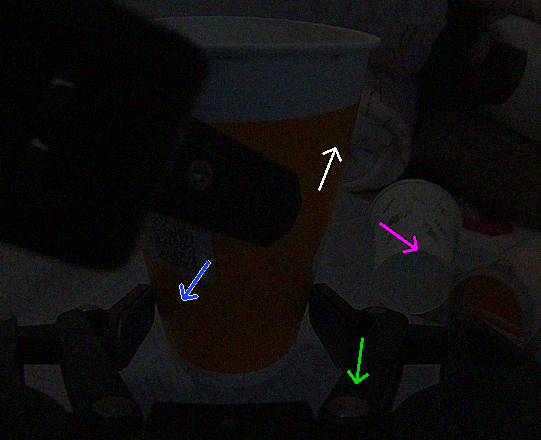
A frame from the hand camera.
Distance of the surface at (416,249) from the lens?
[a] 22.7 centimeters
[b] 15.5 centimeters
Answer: a
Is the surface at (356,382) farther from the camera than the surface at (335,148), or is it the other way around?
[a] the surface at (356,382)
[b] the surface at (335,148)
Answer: b
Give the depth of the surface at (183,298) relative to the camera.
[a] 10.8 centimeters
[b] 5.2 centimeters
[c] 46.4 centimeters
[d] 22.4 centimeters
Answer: a
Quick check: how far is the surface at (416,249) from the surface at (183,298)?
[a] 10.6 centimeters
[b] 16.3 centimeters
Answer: b
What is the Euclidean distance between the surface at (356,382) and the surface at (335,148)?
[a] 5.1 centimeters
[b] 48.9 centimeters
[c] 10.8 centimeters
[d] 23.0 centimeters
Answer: a
